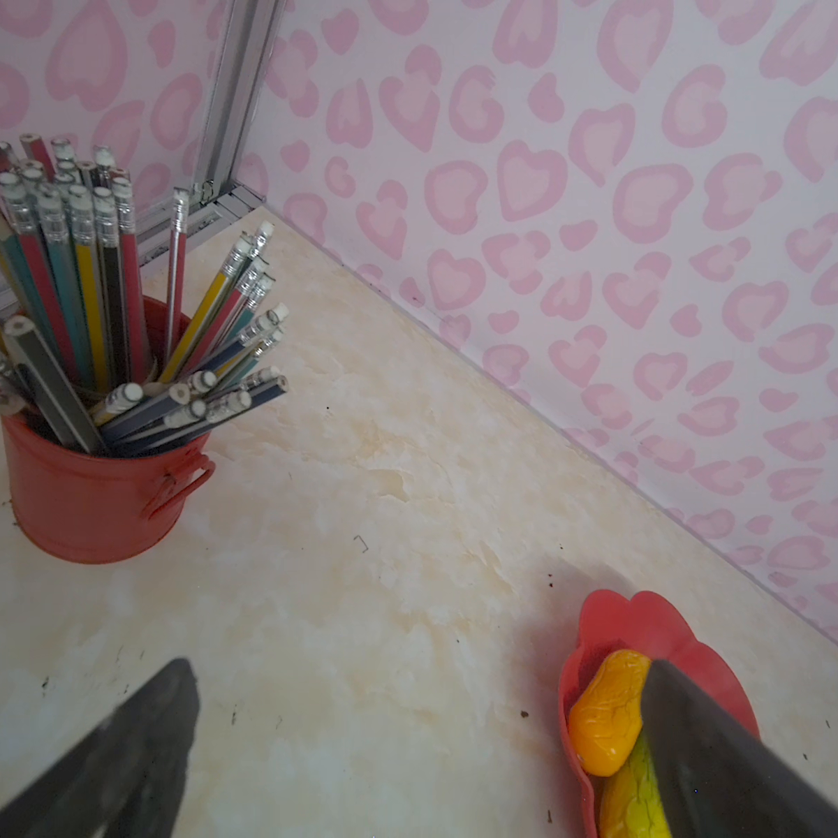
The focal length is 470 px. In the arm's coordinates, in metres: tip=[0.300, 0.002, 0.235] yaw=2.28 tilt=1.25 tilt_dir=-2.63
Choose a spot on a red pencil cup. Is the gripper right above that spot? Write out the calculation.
Red pencil cup: at (89, 492)
Spot straight below the gripper: (179, 797)
Offset right in the image ≈ -0.085 m
Offset up in the image ≈ 0.094 m
Image right, in the arm's axes = (cos(yaw), sin(yaw)) = (cos(2.28), sin(2.28)) = (-0.651, 0.759)
Image up, in the arm's axes = (-sin(yaw), cos(yaw)) = (-0.759, -0.651)
Move = offset right · image right + offset up · image up = -0.085 · (-0.651, 0.759) + 0.094 · (-0.759, -0.651) = (-0.016, -0.126) m
Goal = tip + move = (0.300, 0.002) + (-0.016, -0.126) = (0.284, -0.124) m
Distance to move = √((-0.016)² + (-0.126)²) = 0.127 m
Lined up (within 0.02 m)? 0.127 ≥ 0.02, so no
